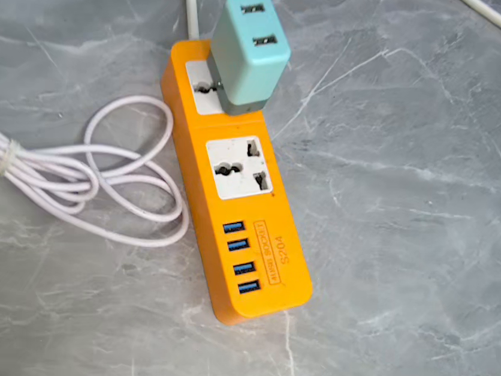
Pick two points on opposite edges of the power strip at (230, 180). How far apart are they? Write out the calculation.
True size ≈ 15.6 cm
Edges: (192, 40), (267, 313)
Apparent size = √((267 - 192)² + (313 - 40)²) = 283 px
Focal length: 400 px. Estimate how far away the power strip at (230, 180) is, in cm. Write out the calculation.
Distance = focal length · true size / apparent size = 400 · 15.6 / 283 = 22.0 cm
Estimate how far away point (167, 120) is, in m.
0.261
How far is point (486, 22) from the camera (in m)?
0.363
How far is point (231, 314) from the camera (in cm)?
21.6
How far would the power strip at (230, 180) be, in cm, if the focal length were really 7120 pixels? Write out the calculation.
Distance = focal length · true size / apparent size = 7120 · 15.6 / 283 = 392.5 cm
